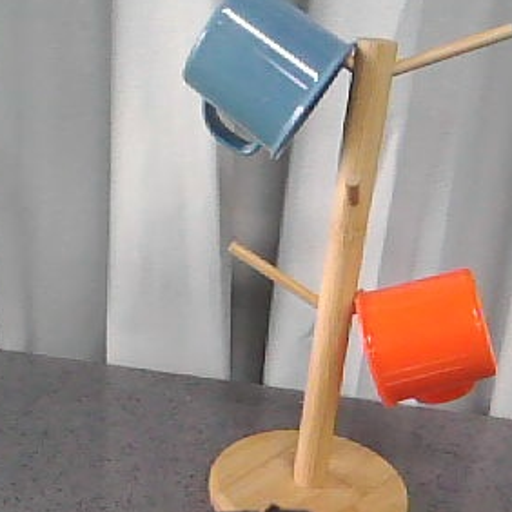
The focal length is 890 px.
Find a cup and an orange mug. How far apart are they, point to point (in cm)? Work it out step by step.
Cup: pixel (262, 64), depth ≈ 44.8 cm
Orange mug: pixel (423, 327), depth ≈ 50.1 cm
Difference across the image ≈ 15.8 cm
Depth difference = 50.1 − 44.8 = 5.3 cm
Distance = √(difference across the image² + depth difference²) = √(15.8² + 5.3²) = 16.7 cm
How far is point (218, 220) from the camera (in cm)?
66.4
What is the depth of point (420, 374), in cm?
50.7
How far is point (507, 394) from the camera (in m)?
0.705
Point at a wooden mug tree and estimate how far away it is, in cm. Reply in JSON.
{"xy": [307, 467], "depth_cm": 57.4}
